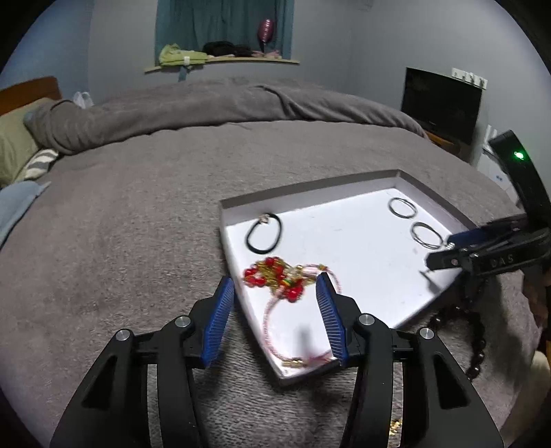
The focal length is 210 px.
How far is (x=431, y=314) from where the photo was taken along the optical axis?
0.465 ft

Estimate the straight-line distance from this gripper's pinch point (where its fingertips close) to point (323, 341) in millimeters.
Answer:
61

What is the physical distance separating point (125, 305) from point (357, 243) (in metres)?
0.25

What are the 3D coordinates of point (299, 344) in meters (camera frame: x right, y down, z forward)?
(0.017, 0.085, 0.138)

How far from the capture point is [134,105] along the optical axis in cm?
58.9

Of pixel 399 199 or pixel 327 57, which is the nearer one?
pixel 399 199

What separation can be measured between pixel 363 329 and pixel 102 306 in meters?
0.22

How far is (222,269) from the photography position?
0.19 meters

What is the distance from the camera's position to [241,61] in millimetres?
1651

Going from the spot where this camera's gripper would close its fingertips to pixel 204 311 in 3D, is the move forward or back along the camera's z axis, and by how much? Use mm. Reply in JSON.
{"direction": "back", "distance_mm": 47}

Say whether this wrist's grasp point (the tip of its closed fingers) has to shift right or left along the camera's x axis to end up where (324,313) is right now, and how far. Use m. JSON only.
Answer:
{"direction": "right", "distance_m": 0.025}

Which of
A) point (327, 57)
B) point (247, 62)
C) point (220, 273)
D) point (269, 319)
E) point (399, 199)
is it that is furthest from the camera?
point (327, 57)

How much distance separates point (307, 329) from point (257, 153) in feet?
1.20

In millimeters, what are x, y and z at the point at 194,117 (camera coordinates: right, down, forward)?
(-267, -363, 592)

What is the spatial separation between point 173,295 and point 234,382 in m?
0.09

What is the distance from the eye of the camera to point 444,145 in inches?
40.37

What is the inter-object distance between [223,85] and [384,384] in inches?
48.20

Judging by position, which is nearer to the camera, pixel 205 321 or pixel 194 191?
pixel 205 321

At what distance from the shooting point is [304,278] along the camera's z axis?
0.609ft

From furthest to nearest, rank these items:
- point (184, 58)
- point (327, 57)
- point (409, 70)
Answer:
point (327, 57), point (184, 58), point (409, 70)

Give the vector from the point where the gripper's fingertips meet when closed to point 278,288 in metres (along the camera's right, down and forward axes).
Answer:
(0.002, 0.016, 0.042)

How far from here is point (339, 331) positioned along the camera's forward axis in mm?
75

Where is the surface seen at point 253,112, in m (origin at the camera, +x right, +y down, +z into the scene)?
(-0.075, -0.387, 0.634)

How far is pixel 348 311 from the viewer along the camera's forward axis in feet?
0.28

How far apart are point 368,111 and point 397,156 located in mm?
405

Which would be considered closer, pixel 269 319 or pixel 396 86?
pixel 269 319

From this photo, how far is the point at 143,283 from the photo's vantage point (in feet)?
0.56
